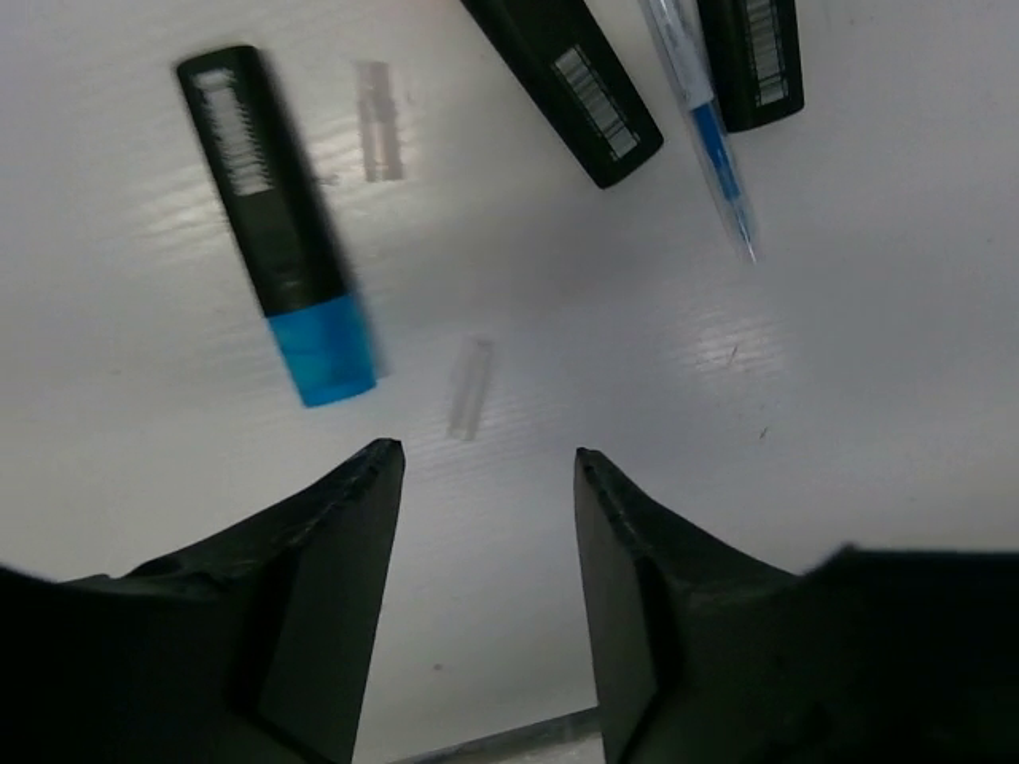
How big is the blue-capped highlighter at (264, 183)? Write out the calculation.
Actual span: about 10.3 cm
Endpoints: (215, 52), (344, 396)
Apparent span = sqrt((344 - 215)^2 + (396 - 52)^2) = 367 px
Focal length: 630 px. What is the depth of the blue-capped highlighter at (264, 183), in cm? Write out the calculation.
Distance from the camera = focal length * actual span / apparent span = 630 * 10.3 / 367 = 17.7 cm
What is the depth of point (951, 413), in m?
0.234
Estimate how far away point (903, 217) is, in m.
0.206
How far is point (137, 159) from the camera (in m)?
0.184
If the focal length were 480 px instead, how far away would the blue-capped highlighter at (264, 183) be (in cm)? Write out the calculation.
Distance from the camera = focal length * actual span / apparent span = 480 * 10.3 / 367 = 13.5 cm
